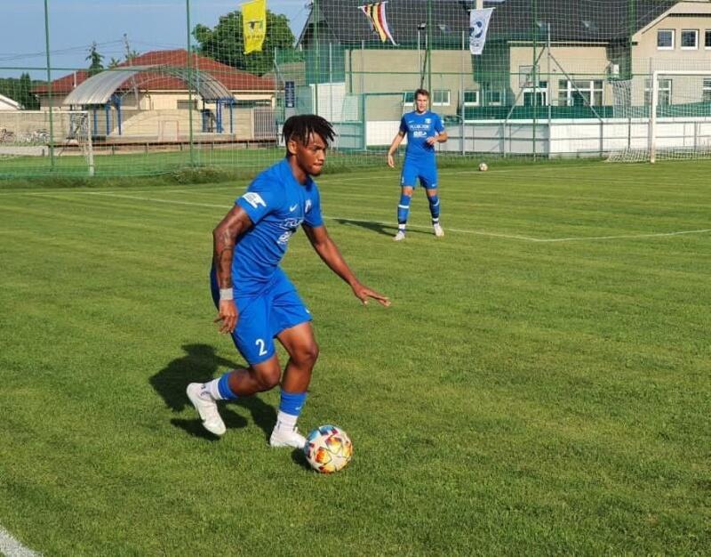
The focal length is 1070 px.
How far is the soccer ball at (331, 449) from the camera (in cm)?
568.4
